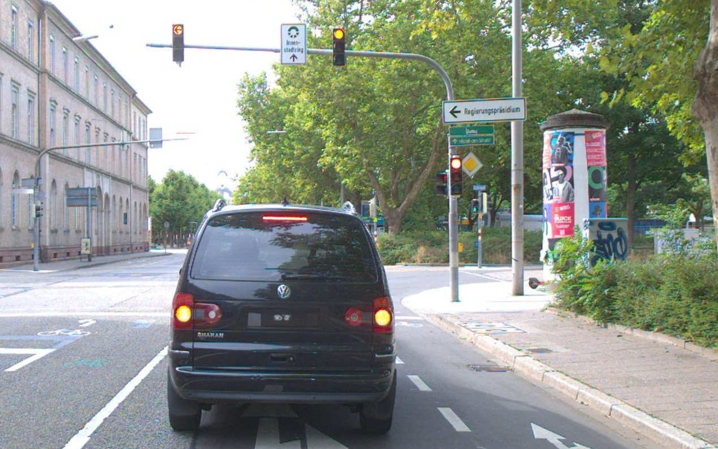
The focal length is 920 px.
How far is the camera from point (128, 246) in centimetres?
7703

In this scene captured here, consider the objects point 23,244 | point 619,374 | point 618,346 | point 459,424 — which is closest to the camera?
point 459,424

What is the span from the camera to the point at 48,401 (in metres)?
8.10

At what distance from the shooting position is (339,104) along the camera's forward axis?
4171 cm

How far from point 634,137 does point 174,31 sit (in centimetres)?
2854

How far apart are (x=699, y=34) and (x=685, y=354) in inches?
180

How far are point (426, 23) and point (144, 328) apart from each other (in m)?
7.58

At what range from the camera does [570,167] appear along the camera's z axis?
74.2 feet

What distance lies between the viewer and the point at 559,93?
51.0 m

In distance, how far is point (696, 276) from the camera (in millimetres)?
11445

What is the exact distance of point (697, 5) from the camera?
12.3 m

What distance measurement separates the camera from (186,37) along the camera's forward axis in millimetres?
20523

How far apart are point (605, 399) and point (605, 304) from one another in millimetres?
5843

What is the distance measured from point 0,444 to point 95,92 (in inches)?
2394

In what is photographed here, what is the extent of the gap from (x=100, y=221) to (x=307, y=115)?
23.0m

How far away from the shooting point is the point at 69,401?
8.12 meters

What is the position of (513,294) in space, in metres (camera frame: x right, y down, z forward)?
(3.64, 1.58, 21.99)

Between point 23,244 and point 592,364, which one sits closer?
point 592,364

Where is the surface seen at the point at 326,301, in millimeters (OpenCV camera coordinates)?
(-229, 519, 6472)

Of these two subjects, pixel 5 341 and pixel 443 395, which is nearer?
pixel 443 395

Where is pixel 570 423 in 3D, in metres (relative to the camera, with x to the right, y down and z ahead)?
(1.74, 1.57, 7.73)

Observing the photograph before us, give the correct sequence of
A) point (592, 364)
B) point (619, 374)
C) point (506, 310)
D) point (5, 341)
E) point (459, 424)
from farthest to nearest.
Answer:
1. point (506, 310)
2. point (5, 341)
3. point (592, 364)
4. point (619, 374)
5. point (459, 424)
